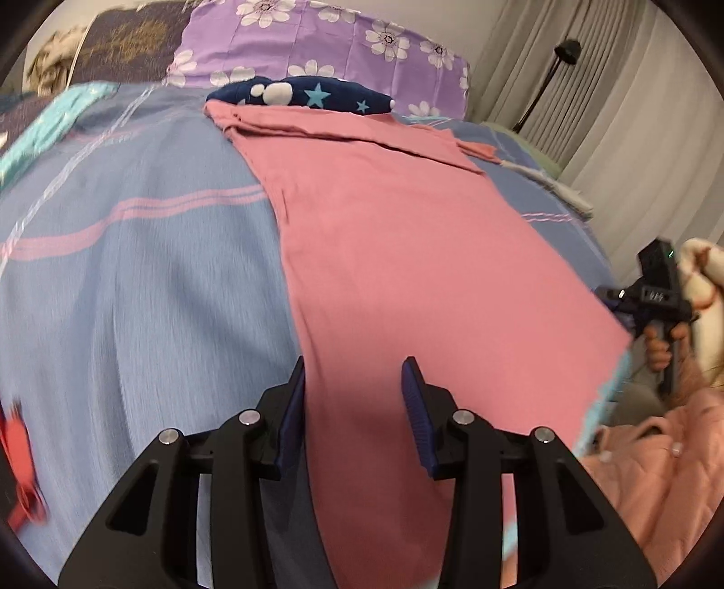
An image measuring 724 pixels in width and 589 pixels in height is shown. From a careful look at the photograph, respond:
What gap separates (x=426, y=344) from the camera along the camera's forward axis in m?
0.136

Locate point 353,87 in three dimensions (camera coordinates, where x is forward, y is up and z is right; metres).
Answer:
(0.451, 0.419, -0.010)

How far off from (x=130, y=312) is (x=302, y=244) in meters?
0.108

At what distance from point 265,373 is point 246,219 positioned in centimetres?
11.0

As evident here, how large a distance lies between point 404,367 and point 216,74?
1.143 m

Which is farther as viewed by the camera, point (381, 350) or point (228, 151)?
point (228, 151)

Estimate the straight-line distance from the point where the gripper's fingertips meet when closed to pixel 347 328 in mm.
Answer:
19

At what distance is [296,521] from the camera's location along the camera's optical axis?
0.075 meters

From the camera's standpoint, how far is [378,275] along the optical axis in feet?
0.530

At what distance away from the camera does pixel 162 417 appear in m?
0.084

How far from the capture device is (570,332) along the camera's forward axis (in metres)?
0.176

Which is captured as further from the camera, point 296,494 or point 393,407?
point 393,407

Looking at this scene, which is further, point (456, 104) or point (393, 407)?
point (456, 104)

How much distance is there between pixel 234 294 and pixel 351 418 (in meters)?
0.084

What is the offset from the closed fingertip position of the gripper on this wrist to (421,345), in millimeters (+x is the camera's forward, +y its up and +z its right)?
(4, 10, 32)

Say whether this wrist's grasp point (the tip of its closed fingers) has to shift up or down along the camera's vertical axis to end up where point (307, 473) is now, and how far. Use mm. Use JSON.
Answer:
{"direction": "down", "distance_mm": 32}

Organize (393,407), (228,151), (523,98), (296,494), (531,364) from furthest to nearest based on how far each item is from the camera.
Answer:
(523,98), (228,151), (531,364), (393,407), (296,494)

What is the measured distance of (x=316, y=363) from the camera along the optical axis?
0.375 ft

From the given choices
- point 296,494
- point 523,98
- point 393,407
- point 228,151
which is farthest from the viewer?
point 523,98

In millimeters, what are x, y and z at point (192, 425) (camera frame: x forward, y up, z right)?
(87, -52, -65)

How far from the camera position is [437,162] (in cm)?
37.4

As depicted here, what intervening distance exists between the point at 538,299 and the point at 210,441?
23.3cm

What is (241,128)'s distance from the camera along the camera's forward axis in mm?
259

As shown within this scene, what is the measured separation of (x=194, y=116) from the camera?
0.303 meters

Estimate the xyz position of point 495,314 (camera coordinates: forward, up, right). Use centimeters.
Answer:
(16.5, -1.3, 8.9)

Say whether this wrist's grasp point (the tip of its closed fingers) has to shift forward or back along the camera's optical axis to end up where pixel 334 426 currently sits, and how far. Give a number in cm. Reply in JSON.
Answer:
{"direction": "back", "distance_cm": 3.1}

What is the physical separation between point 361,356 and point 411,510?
0.071m
